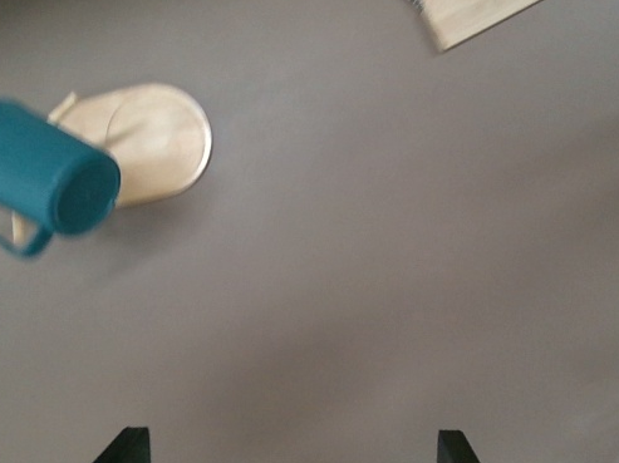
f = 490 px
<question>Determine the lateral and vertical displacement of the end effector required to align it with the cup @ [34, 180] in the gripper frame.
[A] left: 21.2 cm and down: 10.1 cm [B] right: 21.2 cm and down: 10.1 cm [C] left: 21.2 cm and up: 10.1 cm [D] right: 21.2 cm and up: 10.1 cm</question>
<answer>C</answer>
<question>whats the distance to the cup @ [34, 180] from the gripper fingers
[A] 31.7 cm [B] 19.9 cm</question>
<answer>A</answer>
